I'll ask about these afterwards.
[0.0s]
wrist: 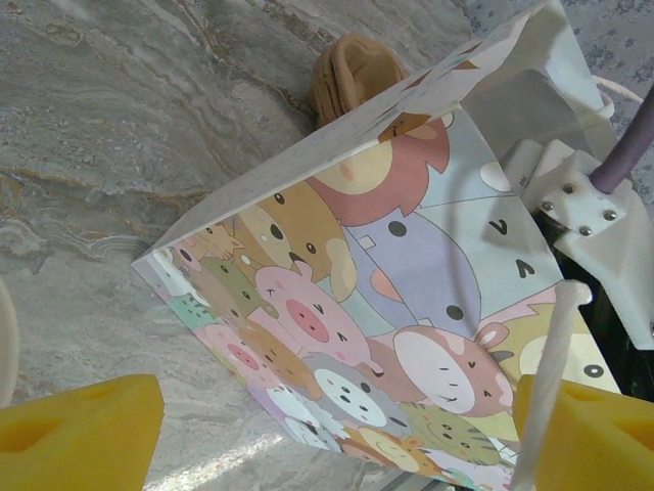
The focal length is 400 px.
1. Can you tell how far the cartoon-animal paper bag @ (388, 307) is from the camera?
Approx. 16.7 cm
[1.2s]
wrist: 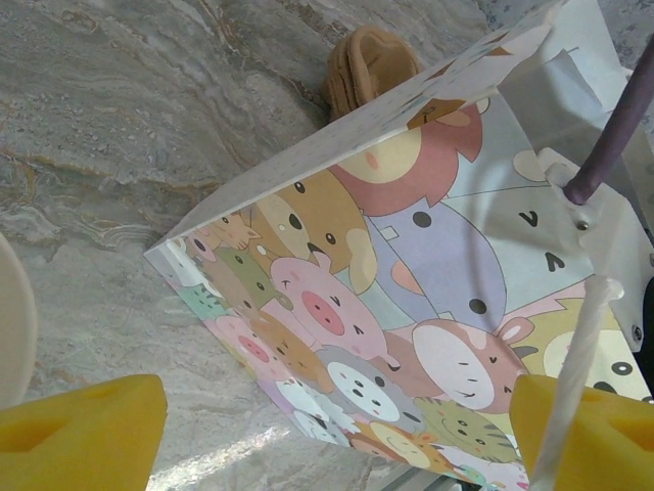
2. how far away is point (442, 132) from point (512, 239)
Approx. 3.9 cm
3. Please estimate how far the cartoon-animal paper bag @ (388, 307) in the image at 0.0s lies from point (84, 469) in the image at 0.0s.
Approx. 12.0 cm
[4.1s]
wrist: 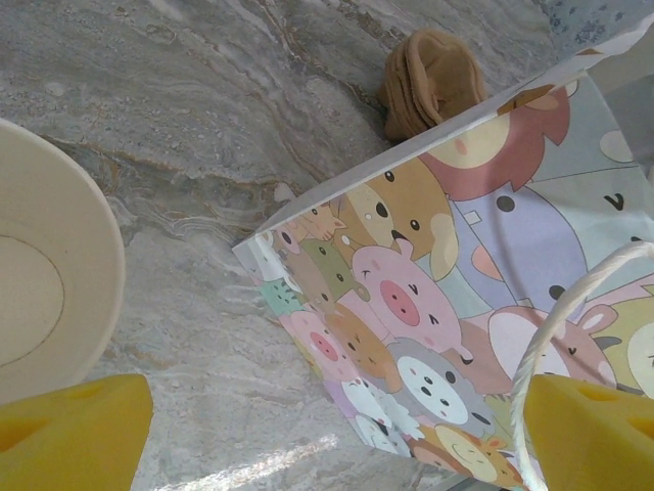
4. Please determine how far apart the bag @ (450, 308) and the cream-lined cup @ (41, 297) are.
Approx. 19.0 cm
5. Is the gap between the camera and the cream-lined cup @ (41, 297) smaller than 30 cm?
Yes
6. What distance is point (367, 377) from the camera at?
Approx. 27.6 cm
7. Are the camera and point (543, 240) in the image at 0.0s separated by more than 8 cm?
Yes
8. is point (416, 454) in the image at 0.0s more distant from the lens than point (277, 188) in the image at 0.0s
Yes
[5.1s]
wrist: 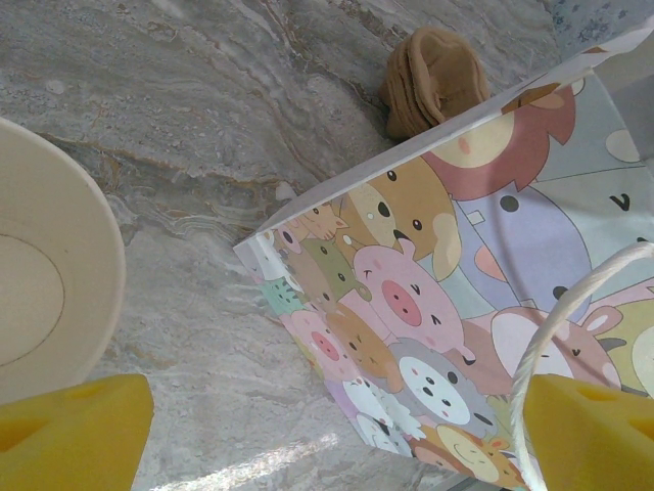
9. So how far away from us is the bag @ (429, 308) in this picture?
Approx. 18.7 cm
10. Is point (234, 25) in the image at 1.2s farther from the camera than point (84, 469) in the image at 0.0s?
Yes
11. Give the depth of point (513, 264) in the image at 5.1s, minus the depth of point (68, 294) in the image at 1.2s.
-11.6 cm
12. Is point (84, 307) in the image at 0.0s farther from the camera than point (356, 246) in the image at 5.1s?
Yes
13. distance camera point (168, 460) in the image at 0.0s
Approx. 28.2 cm
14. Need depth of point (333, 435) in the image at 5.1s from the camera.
Approx. 33.9 cm
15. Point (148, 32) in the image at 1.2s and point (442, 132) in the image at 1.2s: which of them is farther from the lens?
Point (148, 32) in the image at 1.2s
